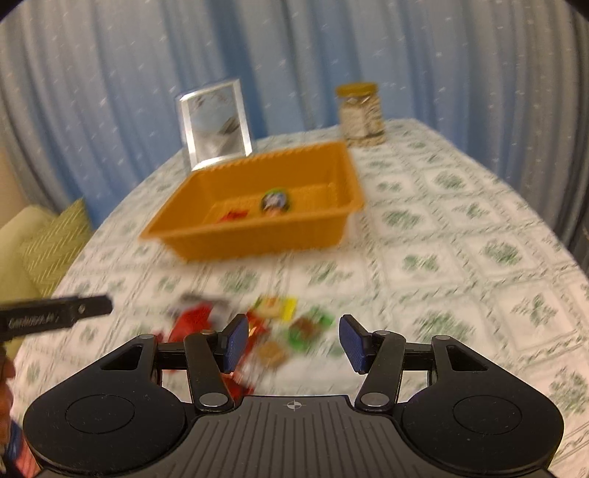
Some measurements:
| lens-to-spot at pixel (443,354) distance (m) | 0.073 |
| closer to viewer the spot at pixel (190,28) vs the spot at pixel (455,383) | spot at pixel (455,383) |
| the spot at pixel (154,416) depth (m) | 0.047 |
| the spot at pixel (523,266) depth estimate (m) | 0.220 |
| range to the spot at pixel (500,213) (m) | 0.295 |
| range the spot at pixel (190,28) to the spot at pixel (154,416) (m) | 0.973 |
